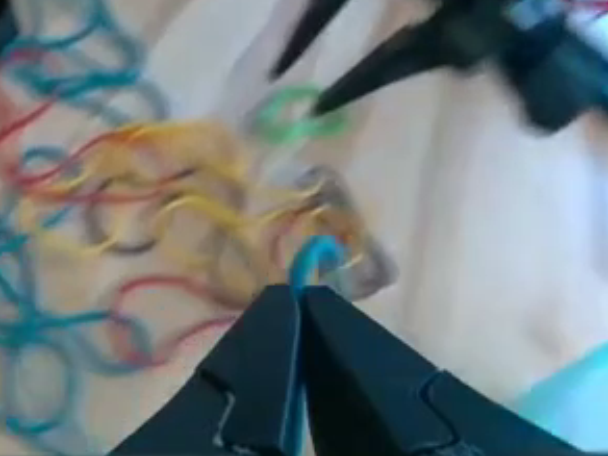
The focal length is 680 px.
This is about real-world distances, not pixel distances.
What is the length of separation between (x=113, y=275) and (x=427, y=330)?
0.566 ft

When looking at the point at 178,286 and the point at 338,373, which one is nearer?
the point at 338,373

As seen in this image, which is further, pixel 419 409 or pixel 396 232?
pixel 396 232

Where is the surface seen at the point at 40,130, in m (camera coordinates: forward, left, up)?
(0.297, 0.119, 0.044)

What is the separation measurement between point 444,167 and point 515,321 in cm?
10.8

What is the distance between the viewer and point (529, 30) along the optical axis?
321 mm

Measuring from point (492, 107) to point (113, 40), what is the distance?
0.304 meters

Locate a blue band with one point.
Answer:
(313, 261)

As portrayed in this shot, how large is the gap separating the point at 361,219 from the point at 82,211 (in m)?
0.159

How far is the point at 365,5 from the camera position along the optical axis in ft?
1.662

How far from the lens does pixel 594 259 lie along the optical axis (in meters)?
0.493

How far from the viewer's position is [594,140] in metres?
0.592

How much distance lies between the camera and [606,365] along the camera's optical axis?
0.326 m

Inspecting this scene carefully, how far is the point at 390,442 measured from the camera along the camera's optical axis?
2.69 inches

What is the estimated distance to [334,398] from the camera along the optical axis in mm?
87

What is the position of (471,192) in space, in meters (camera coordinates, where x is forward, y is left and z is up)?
(0.455, -0.109, 0.024)

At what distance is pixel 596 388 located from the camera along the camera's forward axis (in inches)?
12.59

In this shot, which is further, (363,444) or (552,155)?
(552,155)
